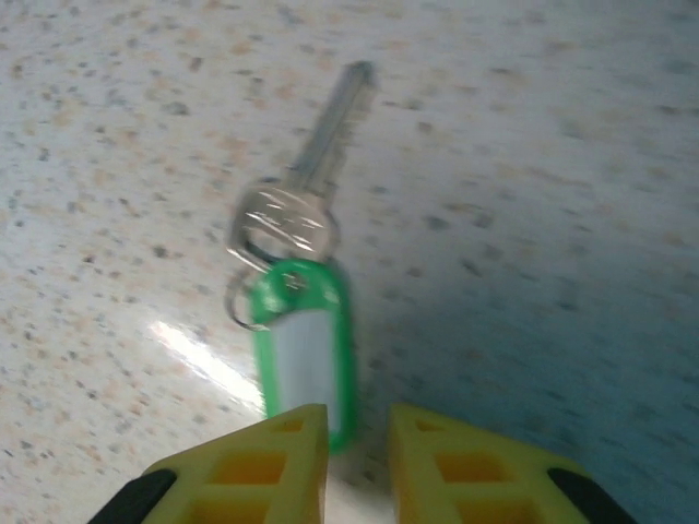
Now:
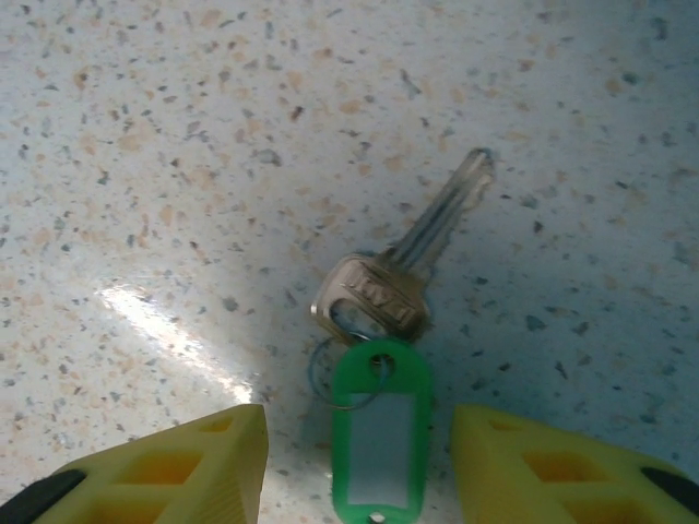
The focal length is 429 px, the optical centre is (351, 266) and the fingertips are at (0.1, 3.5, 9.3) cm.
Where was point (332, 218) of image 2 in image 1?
[238, 154]
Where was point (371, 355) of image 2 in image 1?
[285, 274]
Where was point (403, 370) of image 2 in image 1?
[317, 286]
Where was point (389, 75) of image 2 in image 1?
[270, 12]
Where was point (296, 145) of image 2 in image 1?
[199, 94]
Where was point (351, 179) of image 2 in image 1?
[249, 115]
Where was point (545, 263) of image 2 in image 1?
[439, 162]
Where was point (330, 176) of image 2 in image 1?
[231, 116]
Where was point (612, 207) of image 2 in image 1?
[495, 96]
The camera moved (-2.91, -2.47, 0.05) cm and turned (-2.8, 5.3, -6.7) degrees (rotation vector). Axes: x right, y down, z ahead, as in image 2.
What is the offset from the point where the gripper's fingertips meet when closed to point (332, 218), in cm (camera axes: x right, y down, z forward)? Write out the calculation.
Match in image 1: (238, 154)
Lens distortion: small
Without the rotation = (238, 154) rotated by (2.8, -5.3, 6.7) degrees = (208, 112)
Shift in x = 208 - 332 = -124 px
Pixels from centre = 208 - 351 = -143 px
Depth = (focal length * move right - pixels from centre * move ahead) / shift = (429 * (-2.91) - (-143) * 0.05) / (-124) = (-1248.39 - (-7.15)) / (-124) = -1241.24 / (-124) = 10.0 cm
Right of the camera = (x - centre x) * depth / focal length = (332 - 351) * 10.0 / 429 = -0.4 cm
Down from the camera = (y - centre y) * depth / focal length = (218 - 266) * 10.0 / 429 = -1.1 cm
Offset = (right, down, depth) - fingertips = (-0.4, -1.1, 10.0) - (0.1, 3.5, 9.3) = (-0.5, -4.6, 0.7) cm
Between the fingers? no
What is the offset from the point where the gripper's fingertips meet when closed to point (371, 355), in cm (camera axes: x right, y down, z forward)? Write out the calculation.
Match in image 1: (285, 274)
Lens distortion: small
Without the rotation = (285, 274) rotated by (2.8, -5.3, 6.7) degrees = (244, 243)
Shift in x = 244 - 371 = -127 px
Pixels from centre = 244 - 351 = -107 px
Depth = (focal length * move right - pixels from centre * move ahead) / shift = (429 * (-2.91) - (-107) * 0.05) / (-127) = (-1248.39 - (-5.35)) / (-127) = -1243.04 / (-127) = 9.8 cm
Right of the camera = (x - centre x) * depth / focal length = (371 - 351) * 9.8 / 429 = 0.5 cm
Down from the camera = (y - centre y) * depth / focal length = (355 - 266) * 9.8 / 429 = 2.0 cm
Offset = (right, down, depth) - fingertips = (0.5, 2.0, 9.8) - (0.1, 3.5, 9.3) = (0.4, -1.5, 0.5) cm
Between the fingers? maybe
